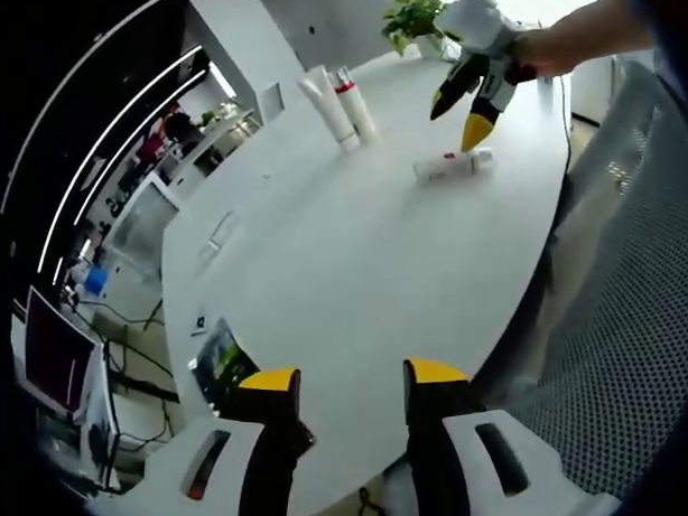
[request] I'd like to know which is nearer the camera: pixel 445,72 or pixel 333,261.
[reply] Pixel 333,261
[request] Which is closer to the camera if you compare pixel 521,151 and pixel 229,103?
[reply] Pixel 521,151
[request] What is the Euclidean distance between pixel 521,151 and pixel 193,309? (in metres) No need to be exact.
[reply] 0.64 m
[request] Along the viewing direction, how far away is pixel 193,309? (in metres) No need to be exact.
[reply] 0.40 m
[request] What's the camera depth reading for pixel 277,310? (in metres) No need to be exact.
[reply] 0.30 m
